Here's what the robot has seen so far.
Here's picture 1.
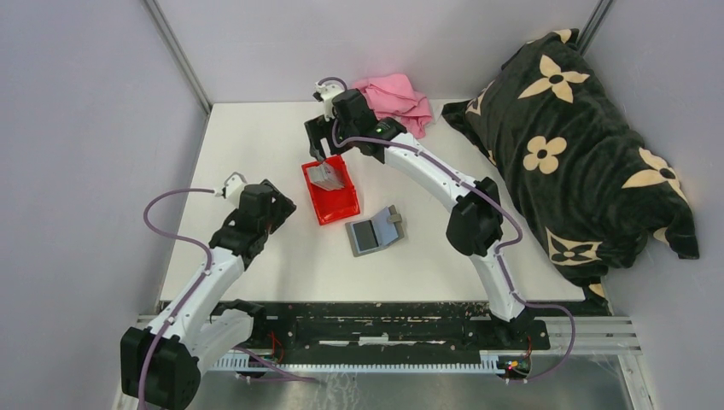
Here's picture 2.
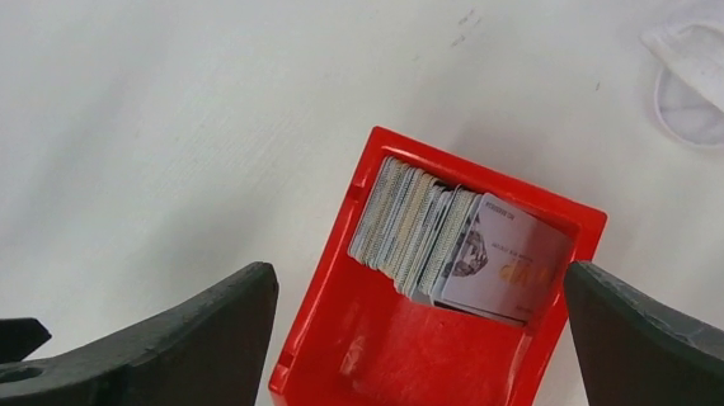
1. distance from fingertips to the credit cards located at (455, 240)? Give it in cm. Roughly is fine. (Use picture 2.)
11
